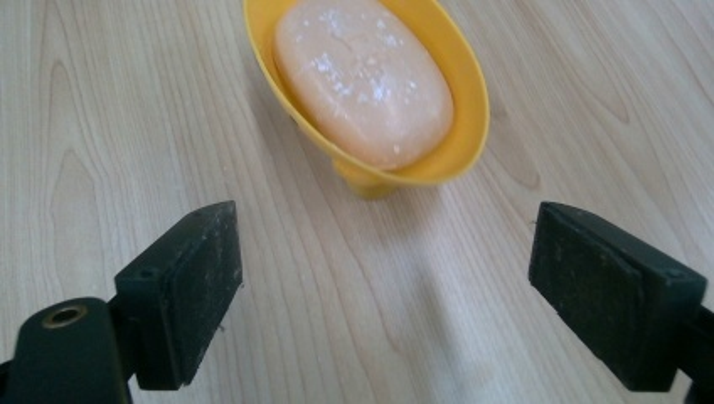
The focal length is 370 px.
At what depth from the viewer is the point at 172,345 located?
0.217ft

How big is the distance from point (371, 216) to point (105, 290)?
13.1 cm

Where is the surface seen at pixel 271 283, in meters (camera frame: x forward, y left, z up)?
(0.171, 0.039, -0.038)

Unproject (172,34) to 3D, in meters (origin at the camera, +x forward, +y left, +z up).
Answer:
(0.211, 0.107, 0.097)

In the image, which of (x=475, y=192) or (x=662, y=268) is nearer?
(x=662, y=268)

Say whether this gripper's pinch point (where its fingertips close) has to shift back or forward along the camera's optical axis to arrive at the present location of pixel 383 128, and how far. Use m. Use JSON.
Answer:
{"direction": "forward", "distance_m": 0.026}

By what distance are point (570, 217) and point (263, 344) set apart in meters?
0.14

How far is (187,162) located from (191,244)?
0.428ft

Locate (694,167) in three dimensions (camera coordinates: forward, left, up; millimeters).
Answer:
(188, -175, 18)

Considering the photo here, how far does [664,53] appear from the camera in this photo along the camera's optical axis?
0.21 meters

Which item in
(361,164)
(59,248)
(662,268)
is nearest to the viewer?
(662,268)

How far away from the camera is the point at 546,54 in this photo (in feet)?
0.69

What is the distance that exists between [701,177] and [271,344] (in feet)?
0.75

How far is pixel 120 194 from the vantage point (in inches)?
7.25

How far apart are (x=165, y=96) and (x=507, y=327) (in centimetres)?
21.1

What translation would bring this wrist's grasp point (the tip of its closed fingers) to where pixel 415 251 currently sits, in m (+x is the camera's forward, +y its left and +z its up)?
(0.064, -0.019, -0.018)

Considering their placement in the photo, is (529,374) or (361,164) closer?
(361,164)

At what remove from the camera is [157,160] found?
0.621 ft

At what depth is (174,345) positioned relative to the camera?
2.63 inches

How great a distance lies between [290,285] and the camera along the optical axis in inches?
6.74

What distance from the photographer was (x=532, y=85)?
0.20 m

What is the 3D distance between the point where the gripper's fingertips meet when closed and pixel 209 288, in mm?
54

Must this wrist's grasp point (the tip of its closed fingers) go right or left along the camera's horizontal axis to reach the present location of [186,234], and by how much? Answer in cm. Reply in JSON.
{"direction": "left", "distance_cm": 4.5}

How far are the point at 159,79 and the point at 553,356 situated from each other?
0.24 meters

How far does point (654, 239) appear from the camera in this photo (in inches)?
6.95

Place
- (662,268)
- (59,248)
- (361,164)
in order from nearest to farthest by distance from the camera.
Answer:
1. (662,268)
2. (361,164)
3. (59,248)

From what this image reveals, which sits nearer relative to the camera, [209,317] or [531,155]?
[209,317]
